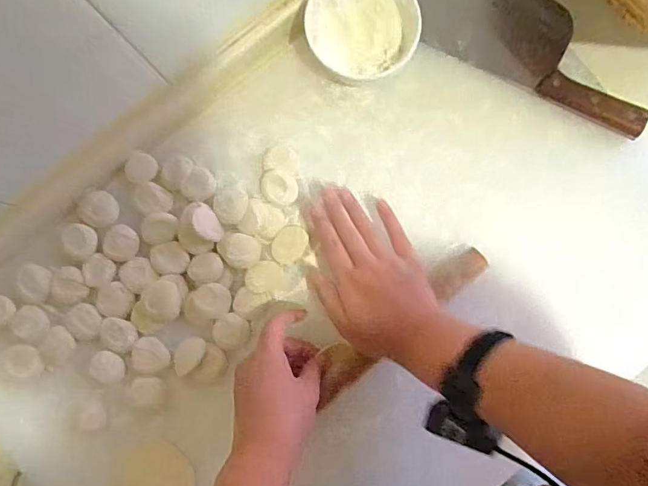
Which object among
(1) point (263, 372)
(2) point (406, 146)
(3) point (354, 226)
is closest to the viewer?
(1) point (263, 372)

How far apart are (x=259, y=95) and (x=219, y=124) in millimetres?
53

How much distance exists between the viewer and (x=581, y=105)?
0.490m

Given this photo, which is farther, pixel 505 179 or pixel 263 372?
pixel 505 179

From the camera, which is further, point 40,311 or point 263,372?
point 40,311

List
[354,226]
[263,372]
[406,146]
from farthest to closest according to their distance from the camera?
[406,146] > [354,226] > [263,372]

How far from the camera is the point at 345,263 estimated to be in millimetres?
459

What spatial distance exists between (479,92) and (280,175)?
23.5 centimetres

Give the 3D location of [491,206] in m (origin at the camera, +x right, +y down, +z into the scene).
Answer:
(0.186, -0.040, 0.509)

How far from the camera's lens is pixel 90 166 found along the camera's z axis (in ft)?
1.804

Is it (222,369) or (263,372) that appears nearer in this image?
(263,372)

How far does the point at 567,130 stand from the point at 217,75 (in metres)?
0.380

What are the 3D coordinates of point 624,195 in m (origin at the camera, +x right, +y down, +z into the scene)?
(0.339, -0.054, 0.503)

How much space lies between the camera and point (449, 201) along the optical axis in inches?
20.29

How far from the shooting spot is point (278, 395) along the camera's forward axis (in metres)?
0.414

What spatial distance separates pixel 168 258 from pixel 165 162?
0.104 meters

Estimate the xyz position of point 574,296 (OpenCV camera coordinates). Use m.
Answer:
(0.283, 0.059, 0.500)

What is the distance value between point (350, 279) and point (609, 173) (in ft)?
1.027

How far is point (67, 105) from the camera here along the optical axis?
622 millimetres

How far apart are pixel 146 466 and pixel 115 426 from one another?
0.055 meters

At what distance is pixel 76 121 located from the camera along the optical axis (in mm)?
635

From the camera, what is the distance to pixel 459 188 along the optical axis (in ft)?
1.687

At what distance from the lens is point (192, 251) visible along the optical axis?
53.4 cm
